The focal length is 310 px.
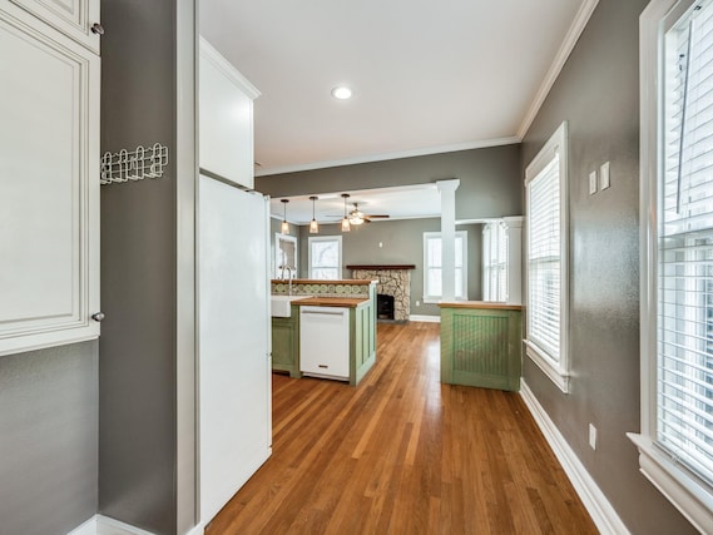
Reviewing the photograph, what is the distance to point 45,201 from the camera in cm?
98

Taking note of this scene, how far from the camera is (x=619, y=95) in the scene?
4.57ft

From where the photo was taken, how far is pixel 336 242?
27.3 ft

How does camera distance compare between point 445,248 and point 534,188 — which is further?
point 445,248

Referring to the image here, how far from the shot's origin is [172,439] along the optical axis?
121 centimetres

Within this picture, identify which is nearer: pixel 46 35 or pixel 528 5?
pixel 46 35

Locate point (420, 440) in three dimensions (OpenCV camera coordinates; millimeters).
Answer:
(450, 1241, 2225)

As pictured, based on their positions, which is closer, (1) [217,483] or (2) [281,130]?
(1) [217,483]

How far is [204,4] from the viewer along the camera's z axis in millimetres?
1550

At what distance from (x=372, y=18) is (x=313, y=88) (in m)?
0.76

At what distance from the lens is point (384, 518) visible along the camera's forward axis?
4.95 feet

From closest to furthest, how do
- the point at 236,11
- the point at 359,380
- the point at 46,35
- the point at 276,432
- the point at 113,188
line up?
the point at 46,35 < the point at 113,188 < the point at 236,11 < the point at 276,432 < the point at 359,380

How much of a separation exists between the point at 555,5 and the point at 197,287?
2.27 metres

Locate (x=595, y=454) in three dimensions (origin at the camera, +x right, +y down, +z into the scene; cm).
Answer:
(118, 93, 159)

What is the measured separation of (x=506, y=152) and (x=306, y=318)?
2782 mm

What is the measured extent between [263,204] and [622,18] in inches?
75.3

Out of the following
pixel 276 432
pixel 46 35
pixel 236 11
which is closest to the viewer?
pixel 46 35

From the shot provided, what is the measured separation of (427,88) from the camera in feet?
7.67

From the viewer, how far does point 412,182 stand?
11.7 ft

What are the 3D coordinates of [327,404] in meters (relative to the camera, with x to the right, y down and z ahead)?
(-0.27, 1.25, 2.79)

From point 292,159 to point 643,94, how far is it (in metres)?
3.28

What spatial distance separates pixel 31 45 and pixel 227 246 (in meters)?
0.95

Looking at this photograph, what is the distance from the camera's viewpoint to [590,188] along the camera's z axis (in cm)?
167
